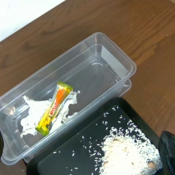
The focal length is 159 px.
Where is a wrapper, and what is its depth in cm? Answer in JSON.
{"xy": [53, 108], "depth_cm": 38.8}
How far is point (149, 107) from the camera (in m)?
0.392
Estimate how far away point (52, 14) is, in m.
0.548
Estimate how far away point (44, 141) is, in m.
0.314
